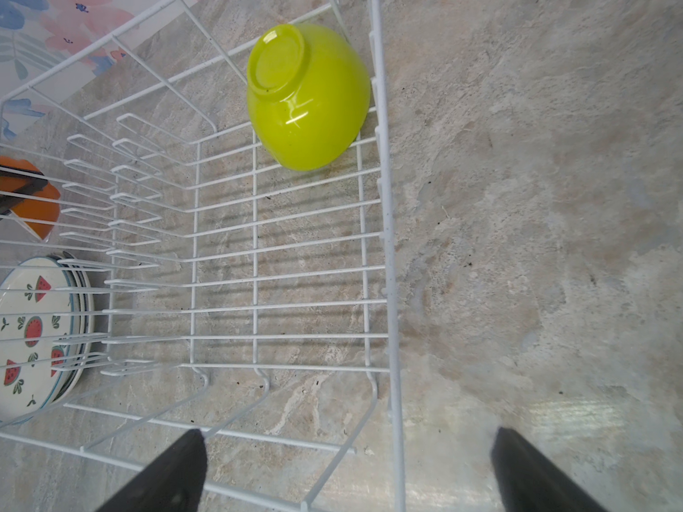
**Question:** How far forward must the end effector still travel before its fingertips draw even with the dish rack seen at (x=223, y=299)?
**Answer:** ~22.7 centimeters.

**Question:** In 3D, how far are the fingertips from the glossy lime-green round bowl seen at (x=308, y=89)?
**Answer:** ~22.3 centimeters.

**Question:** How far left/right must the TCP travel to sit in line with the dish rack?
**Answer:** Left by 13.5 centimeters.

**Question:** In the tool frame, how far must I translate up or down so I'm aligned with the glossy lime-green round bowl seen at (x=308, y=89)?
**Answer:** Up by 9.9 centimeters.

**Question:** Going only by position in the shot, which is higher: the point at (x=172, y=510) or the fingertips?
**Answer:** The fingertips.

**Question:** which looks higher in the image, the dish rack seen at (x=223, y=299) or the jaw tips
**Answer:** The dish rack seen at (x=223, y=299).

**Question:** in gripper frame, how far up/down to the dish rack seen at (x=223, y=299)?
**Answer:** Down by 8.8 centimeters.

